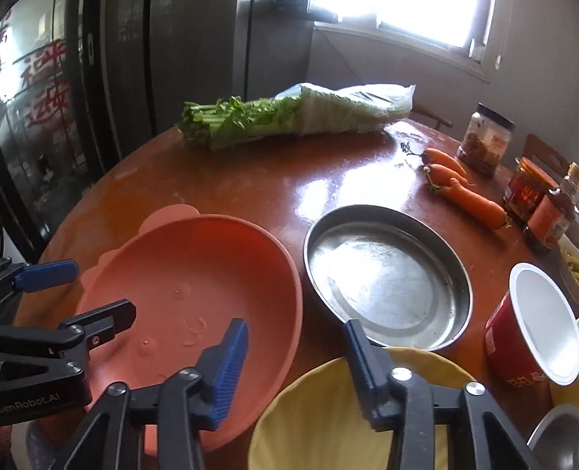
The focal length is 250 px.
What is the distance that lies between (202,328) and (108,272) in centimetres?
7.6

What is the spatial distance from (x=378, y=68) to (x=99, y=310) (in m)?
1.397

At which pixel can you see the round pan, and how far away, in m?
[390,278], 0.188 m

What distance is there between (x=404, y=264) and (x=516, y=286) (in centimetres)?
9.9

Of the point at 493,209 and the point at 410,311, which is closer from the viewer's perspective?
the point at 410,311

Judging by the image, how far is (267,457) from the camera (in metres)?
0.080

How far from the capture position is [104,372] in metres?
0.102

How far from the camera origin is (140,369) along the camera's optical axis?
0.380 ft

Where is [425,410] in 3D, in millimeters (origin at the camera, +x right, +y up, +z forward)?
(38, -49, 51)

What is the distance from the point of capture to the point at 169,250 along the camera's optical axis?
166 mm

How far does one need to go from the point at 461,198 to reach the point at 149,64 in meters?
1.195

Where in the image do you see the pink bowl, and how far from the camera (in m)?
(195, 307), 0.152 m

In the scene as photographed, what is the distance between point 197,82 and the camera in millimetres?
773

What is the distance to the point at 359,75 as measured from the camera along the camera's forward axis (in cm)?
109.6

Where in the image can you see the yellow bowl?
(323, 439)

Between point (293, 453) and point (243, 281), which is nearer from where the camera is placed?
point (293, 453)

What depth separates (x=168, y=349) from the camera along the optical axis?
128 millimetres

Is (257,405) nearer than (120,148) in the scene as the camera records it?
Yes

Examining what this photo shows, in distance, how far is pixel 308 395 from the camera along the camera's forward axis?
10.3cm

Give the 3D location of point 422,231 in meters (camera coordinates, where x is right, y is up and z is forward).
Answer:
(0.120, 0.005, 0.209)

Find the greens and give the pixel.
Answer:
[290, 113]
